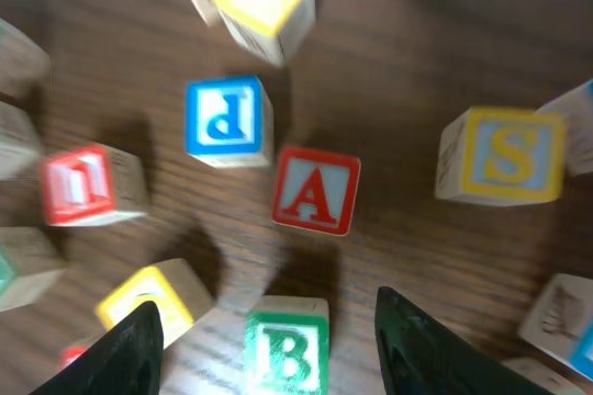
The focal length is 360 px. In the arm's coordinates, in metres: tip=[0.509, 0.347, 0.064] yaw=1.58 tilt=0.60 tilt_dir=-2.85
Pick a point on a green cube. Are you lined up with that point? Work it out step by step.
Green cube: at (286, 350)
Spot straight below the gripper: (277, 302)
Offset right in the image ≈ 0.004 m
Offset up in the image ≈ -0.016 m
Image right, in the arm's axes = (cos(yaw), sin(yaw)) = (cos(1.58), sin(1.58)) = (-0.009, 1.000)
Image up, in the arm's axes = (-sin(yaw), cos(yaw)) = (-1.000, -0.009)
Move = offset right · image right + offset up · image up = 0.004 · (-0.009, 1.000) + (-0.016) · (-1.000, -0.009) = (0.016, 0.004) m
New position = tip + move = (0.509, 0.347) + (0.016, 0.004) = (0.525, 0.351) m
Length of the move = √(0.016² + 0.004²) = 0.016 m
Lined up (within 0.02 m)? 0.016 < 0.02, so yes
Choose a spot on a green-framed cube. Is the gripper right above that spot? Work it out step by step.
Green-framed cube: at (4, 267)
Spot straight below the gripper: (277, 302)
Offset right in the image ≈ -0.119 m
Offset up in the image ≈ 0.012 m
Image right, in the arm's axes = (cos(yaw), sin(yaw)) = (cos(1.58), sin(1.58)) = (-0.009, 1.000)
Image up, in the arm's axes = (-sin(yaw), cos(yaw)) = (-1.000, -0.009)
Move = offset right · image right + offset up · image up = -0.119 · (-0.009, 1.000) + 0.012 · (-1.000, -0.009) = (-0.011, -0.119) m
New position = tip + move = (0.509, 0.347) + (-0.011, -0.119) = (0.498, 0.228) m
Length of the move = √((-0.011)² + (-0.119)²) = 0.120 m
Lined up (within 0.02 m)? 0.120 ≥ 0.02, so no
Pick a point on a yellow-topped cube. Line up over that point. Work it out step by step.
Yellow-topped cube: at (166, 284)
Spot straight below the gripper: (277, 302)
Offset right in the image ≈ -0.043 m
Offset up in the image ≈ 0.006 m
Image right, in the arm's axes = (cos(yaw), sin(yaw)) = (cos(1.58), sin(1.58)) = (-0.009, 1.000)
Image up, in the arm's axes = (-sin(yaw), cos(yaw)) = (-1.000, -0.009)
Move = offset right · image right + offset up · image up = -0.043 · (-0.009, 1.000) + 0.006 · (-1.000, -0.009) = (-0.006, -0.043) m
New position = tip + move = (0.509, 0.347) + (-0.006, -0.043) = (0.503, 0.304) m
Length of the move = √((-0.006)² + (-0.043)²) = 0.043 m
Lined up before the move (within 0.02 m)? 0.043 ≥ 0.02, so no
